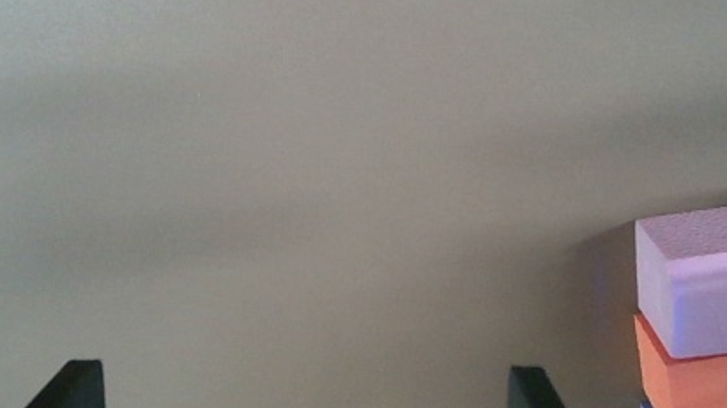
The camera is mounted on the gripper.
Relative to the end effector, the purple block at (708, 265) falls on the right.
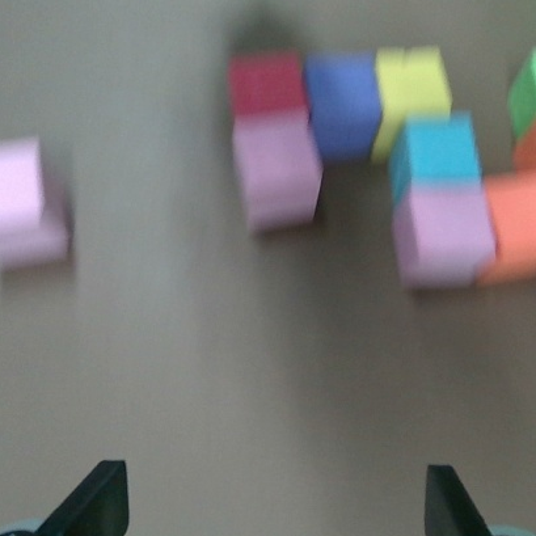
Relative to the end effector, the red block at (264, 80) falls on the left.
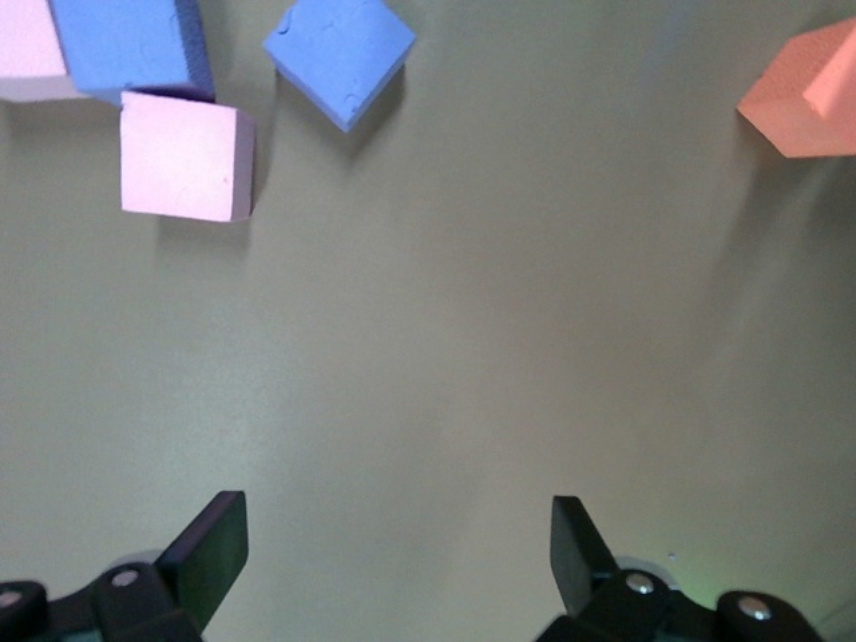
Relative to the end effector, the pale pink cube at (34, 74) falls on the left.
